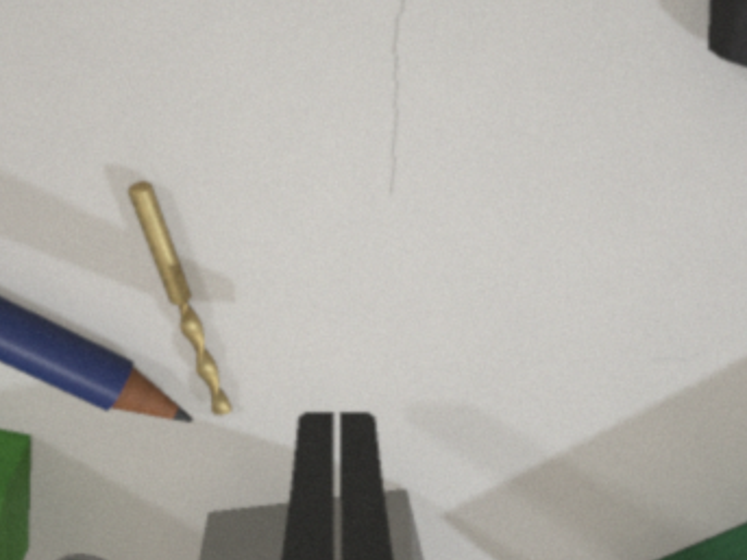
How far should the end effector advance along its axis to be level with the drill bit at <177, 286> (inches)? About 0.6 inches
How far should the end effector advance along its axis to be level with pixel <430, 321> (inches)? About 0.7 inches
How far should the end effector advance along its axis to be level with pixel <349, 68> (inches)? About 0.7 inches
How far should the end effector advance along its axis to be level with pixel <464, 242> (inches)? About 0.7 inches
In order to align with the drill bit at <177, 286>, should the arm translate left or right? Left
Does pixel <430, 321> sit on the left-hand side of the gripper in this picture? No
